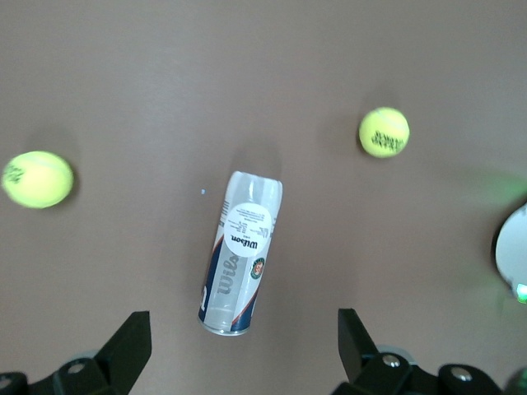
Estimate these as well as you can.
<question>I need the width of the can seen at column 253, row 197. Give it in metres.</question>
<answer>I'd put it at 0.073 m.</answer>
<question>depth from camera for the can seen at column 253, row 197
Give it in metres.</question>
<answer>Estimated at 0.405 m.</answer>
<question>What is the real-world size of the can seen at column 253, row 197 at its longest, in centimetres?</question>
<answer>Around 21.1 cm long.</answer>
